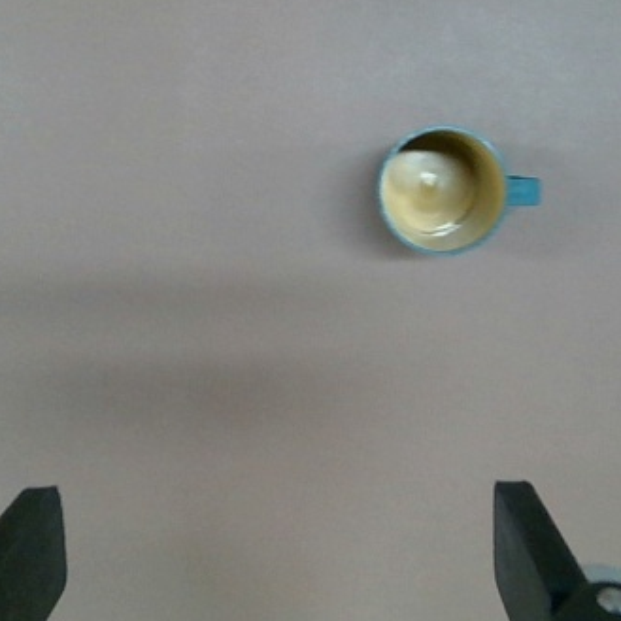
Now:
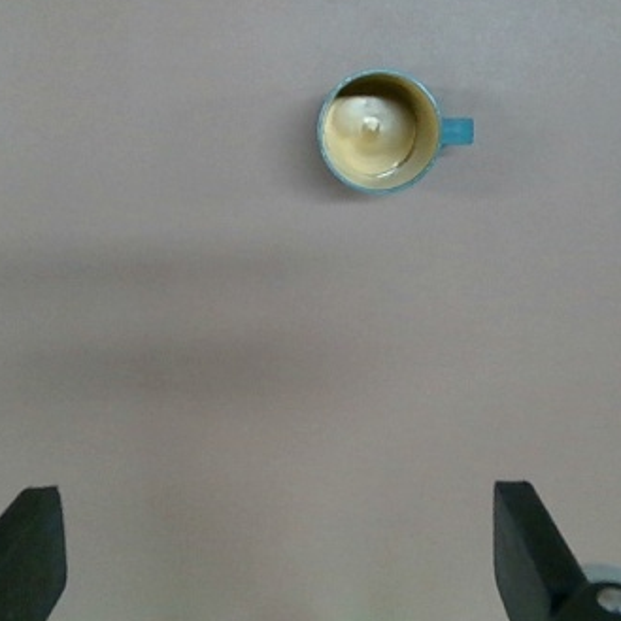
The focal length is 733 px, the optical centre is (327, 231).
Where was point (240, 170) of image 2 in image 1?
[292, 224]
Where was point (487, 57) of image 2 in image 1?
[552, 113]
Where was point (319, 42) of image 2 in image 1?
[378, 95]
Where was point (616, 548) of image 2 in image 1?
out of view
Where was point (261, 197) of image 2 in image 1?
[313, 252]
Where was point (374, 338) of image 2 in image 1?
[427, 403]
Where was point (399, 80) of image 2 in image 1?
[463, 137]
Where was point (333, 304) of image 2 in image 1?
[384, 366]
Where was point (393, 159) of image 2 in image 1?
[450, 216]
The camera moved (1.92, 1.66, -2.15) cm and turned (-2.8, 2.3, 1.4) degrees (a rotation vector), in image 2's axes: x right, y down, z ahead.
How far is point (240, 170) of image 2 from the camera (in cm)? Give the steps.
Match in image 1: (292, 224)
Lens distortion: small
Corrected for the turn = (292, 224) rotated by (2.8, -2.3, -1.4) degrees = (262, 189)
Disparity in x = 262 - 240 = 22 px
Pixels from centre = 262 - 327 = -65 px
Depth = (focal length * move right - pixels from centre * move ahead) / disparity = (733 * 1.92 - (-65) * (-2.15)) / 22 = (1407.36 - 139.75) / 22 = 1267.61 / 22 = 57.6 cm
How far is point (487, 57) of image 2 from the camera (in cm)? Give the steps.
Match in image 1: (552, 113)
Lens distortion: small
Corrected for the turn = (552, 113) rotated by (2.8, -2.3, -1.4) degrees = (519, 72)
Disparity in x = 519 - 487 = 32 px
Pixels from centre = 519 - 327 = 192 px
Depth = (focal length * move right - pixels from centre * move ahead) / disparity = (733 * 1.92 - 192 * (-2.15)) / 32 = (1407.36 - (-412.8)) / 32 = 1820.16 / 32 = 56.9 cm
